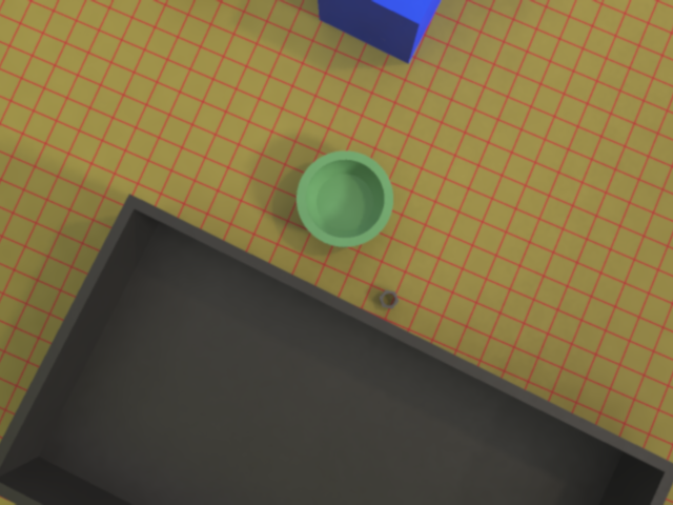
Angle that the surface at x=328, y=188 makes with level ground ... 1 degree
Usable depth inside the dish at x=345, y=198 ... 1.3 cm
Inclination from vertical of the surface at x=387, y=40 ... 0 degrees
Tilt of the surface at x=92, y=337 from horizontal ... 90 degrees
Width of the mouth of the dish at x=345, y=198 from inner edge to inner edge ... 4.3 cm
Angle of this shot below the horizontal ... 86 degrees
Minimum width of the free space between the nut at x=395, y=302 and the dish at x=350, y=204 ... 3.0 cm
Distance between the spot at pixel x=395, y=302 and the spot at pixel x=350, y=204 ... 6.1 cm
